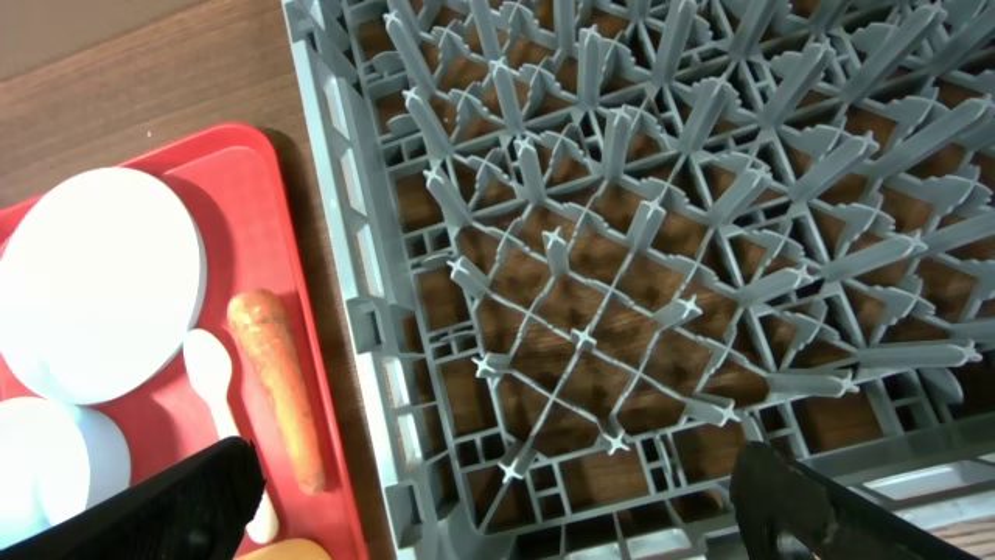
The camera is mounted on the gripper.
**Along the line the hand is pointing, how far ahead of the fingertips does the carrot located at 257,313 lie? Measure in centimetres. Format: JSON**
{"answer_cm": 22.6}

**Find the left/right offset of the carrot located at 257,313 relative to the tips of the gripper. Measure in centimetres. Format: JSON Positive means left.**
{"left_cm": 16.0}

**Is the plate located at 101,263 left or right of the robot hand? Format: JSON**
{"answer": "left"}

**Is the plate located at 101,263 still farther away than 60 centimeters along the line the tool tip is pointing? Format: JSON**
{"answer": false}

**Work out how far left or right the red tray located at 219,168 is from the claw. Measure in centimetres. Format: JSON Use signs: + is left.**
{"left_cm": 22.2}

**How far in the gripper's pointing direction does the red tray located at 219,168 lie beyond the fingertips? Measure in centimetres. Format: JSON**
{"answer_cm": 33.1}

